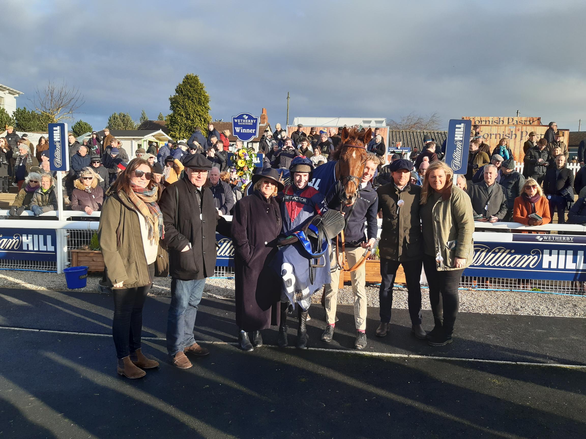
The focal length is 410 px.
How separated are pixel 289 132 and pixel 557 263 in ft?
52.1

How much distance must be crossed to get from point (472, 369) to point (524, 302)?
7.85 ft

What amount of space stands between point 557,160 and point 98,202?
940 centimetres

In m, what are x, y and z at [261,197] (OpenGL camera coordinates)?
(-0.31, 0.22, -4.16)

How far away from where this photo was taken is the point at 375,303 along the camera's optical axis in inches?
230

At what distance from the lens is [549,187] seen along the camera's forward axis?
9.12 m

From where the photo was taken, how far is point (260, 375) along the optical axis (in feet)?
12.5

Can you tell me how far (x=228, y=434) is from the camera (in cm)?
292

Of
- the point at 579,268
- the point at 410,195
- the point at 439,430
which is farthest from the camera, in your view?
the point at 579,268

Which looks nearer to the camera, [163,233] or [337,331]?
[163,233]

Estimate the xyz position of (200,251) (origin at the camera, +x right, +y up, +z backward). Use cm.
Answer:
(-87, -31, -390)

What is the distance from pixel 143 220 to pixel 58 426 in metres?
1.65

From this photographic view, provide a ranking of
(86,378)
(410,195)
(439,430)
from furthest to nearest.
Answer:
1. (410,195)
2. (86,378)
3. (439,430)

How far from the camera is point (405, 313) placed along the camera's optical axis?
18.0 ft

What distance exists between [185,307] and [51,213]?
14.8ft

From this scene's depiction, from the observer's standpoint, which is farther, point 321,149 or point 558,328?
point 321,149

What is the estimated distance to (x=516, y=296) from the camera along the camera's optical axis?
600 cm

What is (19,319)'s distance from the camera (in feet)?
16.5

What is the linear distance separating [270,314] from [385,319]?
1.37m

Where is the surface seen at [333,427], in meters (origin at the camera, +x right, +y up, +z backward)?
(0.30, -1.52, -3.02)

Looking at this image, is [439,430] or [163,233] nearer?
[439,430]

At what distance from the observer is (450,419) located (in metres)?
3.14

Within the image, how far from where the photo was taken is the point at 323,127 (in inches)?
895
